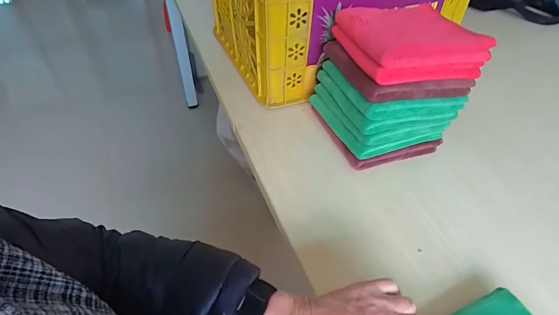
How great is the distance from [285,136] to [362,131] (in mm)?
195

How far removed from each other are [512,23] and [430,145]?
88.0 centimetres

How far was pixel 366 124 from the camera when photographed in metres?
0.505

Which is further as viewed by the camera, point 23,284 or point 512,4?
point 512,4

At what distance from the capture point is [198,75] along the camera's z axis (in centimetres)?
253.7

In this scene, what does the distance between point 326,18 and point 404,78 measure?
22.4 cm

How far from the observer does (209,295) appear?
11.87 inches

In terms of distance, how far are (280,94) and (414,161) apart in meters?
0.288

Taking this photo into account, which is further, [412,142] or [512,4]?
[512,4]

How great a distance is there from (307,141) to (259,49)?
7.64 inches

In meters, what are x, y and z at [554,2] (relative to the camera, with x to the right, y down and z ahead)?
(0.964, -0.541, 1.193)

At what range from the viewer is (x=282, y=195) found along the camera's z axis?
645 millimetres

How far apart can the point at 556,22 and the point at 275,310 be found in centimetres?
139.8

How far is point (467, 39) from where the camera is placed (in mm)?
477

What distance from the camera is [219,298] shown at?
299 millimetres

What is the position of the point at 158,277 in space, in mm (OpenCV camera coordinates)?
(-107, 106, 313)

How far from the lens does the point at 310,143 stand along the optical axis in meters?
0.654

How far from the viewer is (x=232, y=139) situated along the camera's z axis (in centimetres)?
168.8

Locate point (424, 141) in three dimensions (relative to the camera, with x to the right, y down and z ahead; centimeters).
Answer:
(24.7, -2.7, 58.5)

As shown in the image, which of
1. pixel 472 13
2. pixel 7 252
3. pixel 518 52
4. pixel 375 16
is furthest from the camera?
pixel 472 13

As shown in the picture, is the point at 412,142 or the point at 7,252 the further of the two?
the point at 412,142

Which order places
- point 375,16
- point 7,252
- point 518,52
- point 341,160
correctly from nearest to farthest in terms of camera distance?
1. point 7,252
2. point 375,16
3. point 341,160
4. point 518,52

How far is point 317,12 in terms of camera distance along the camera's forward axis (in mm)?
618
